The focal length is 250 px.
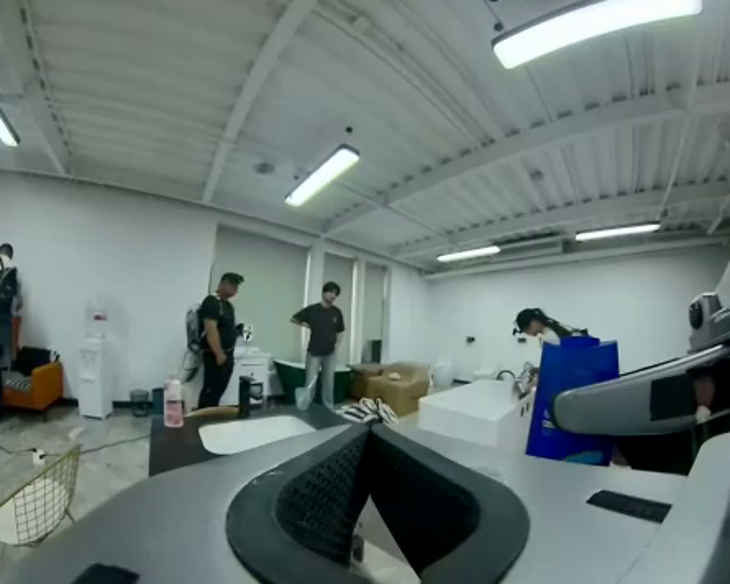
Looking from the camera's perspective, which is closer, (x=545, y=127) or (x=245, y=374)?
(x=545, y=127)

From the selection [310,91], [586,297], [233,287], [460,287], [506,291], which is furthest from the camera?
[460,287]

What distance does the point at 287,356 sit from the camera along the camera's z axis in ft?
11.930

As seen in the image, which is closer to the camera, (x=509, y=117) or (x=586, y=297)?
(x=509, y=117)

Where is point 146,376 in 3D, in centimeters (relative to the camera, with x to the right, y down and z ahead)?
(-260.7, 98.8, 227.4)

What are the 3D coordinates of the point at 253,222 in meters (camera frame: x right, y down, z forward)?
(-1.634, -1.039, 3.399)

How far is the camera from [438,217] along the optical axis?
11.546 feet

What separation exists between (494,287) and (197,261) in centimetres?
509.8

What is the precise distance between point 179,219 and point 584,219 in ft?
16.902

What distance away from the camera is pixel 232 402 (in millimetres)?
2527

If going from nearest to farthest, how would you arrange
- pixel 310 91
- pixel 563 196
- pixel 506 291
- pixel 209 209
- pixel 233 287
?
pixel 310 91
pixel 233 287
pixel 563 196
pixel 209 209
pixel 506 291

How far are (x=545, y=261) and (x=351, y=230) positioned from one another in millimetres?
3350

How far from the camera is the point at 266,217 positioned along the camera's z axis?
3.295 m

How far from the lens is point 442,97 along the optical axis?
5.000 ft

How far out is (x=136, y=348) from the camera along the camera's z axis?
224.4 cm

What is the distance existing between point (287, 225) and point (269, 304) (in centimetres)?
120.4

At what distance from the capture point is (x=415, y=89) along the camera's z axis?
1465 millimetres

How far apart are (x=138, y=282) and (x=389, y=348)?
13.960 feet

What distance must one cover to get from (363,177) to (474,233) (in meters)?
2.053

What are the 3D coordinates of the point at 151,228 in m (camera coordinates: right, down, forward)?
(-2.639, -0.817, 2.465)

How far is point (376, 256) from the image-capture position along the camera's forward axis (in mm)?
4942

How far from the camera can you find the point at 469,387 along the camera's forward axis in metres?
2.329

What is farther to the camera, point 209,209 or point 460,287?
point 460,287
